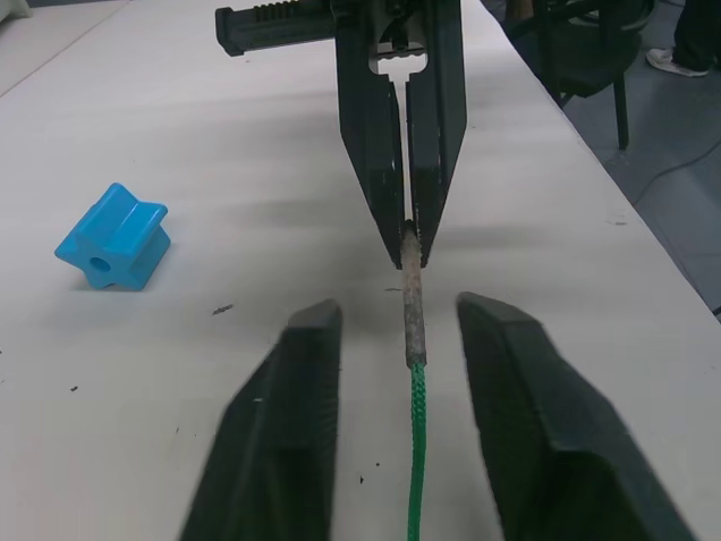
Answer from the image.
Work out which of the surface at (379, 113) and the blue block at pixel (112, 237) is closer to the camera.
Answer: The surface at (379, 113), I think.
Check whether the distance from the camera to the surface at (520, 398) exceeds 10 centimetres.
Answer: No.
